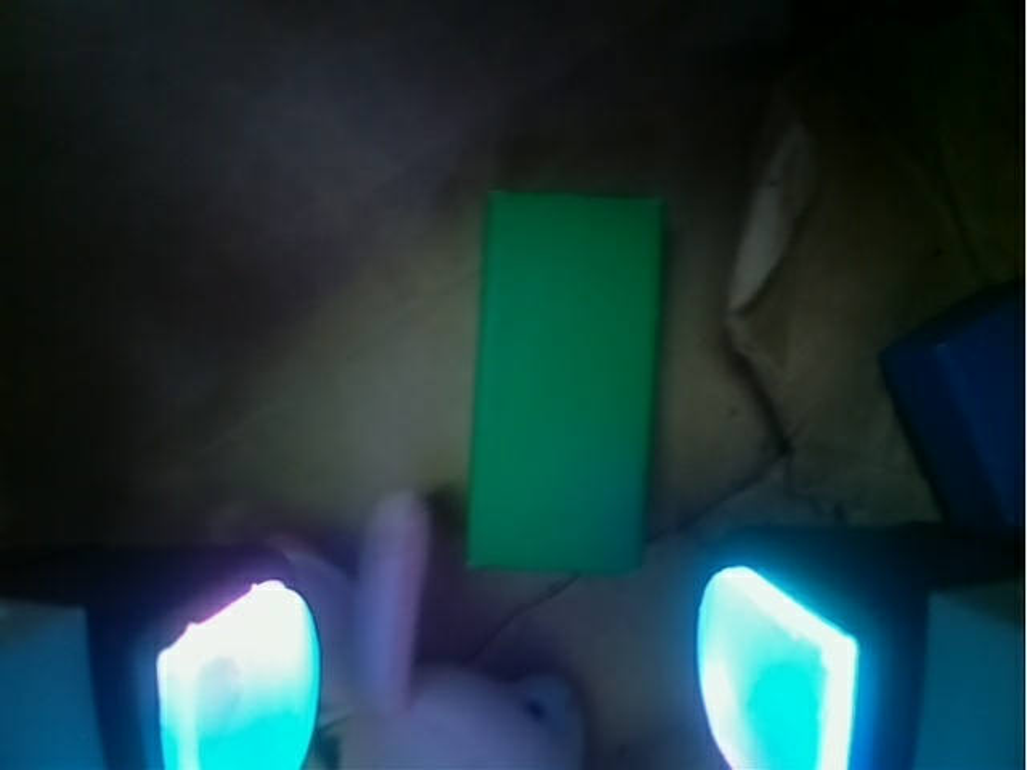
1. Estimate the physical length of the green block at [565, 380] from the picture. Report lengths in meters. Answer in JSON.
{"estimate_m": 0.055}
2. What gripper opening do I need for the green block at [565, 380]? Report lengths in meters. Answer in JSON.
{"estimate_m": 0.026}
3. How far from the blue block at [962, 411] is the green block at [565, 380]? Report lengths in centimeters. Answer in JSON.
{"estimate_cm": 5.9}
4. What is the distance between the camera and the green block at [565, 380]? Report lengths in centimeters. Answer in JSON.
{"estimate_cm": 7.7}
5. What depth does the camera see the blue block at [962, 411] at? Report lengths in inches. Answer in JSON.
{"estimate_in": 2.9}
